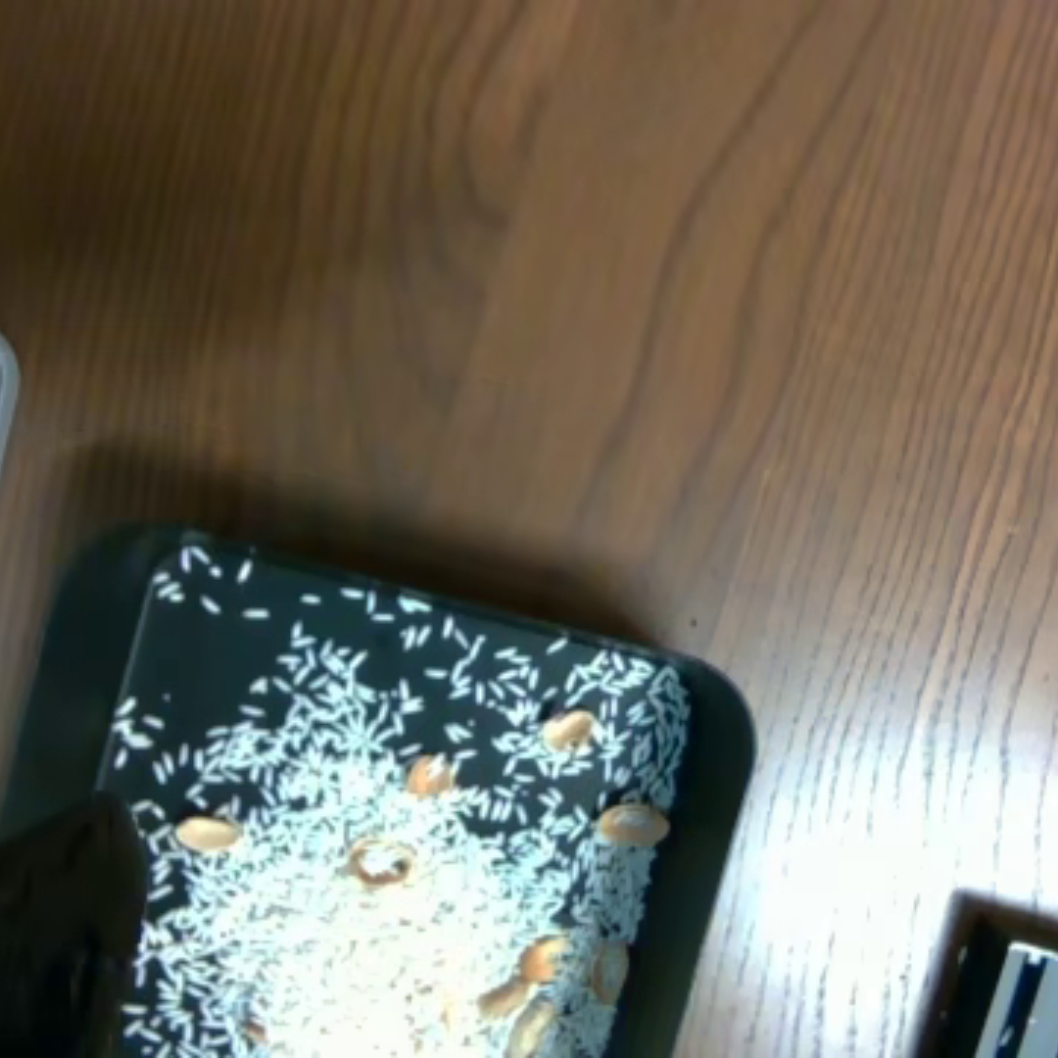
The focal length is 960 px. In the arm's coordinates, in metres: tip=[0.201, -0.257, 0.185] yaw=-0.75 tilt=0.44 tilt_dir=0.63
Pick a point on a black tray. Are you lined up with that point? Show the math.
Black tray: pixel (63, 762)
Where the gripper would land: (537, 644)
Offset right in the picture ≈ -0.138 m
Offset up in the picture ≈ -0.033 m
Picture right, in the arm's axes = (cos(yaw), sin(yaw)) = (cos(-0.75), sin(-0.75)) = (0.732, -0.682)
Picture up, in the arm's axes = (-sin(yaw), cos(yaw)) = (0.682, 0.732)
Move = offset right × picture right + offset up × picture up = -0.138 × (0.732, -0.682) + (-0.033) × (0.682, 0.732) = (-0.124, 0.070) m
Goal = tip + move = (0.201, -0.257) + (-0.124, 0.070) = (0.077, -0.187) m
Length of the move = √((-0.124)² + 0.070²) = 0.142 m
Lined up (within 0.02 m)? 0.142 ≥ 0.02, so no
